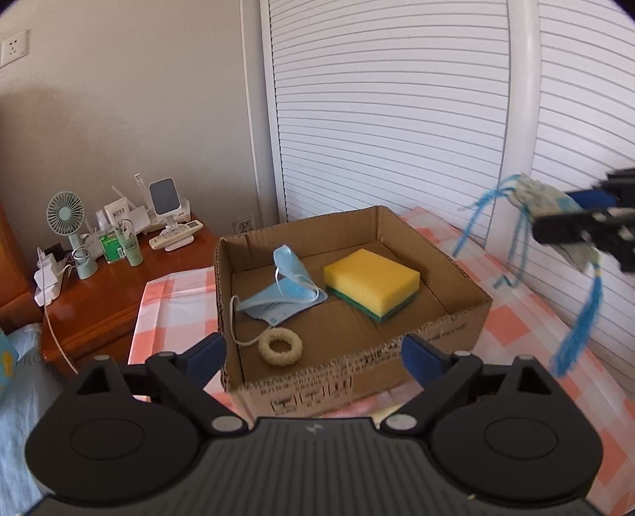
[request] With the gripper opened to 2 centimetres, will the cream scrunchie at pixel (283, 359) fit between the fingers? Reply YES or NO.
[reply] NO.
[request] Which one is closer to the lens, the cardboard box at pixel (349, 361) or the cream scrunchie at pixel (283, 359), in this image?
[reply] The cardboard box.
[request] Camera distance of the blue face mask at pixel (292, 294)? Round it. Write numbers in words.
[reply] Thirty-four centimetres.
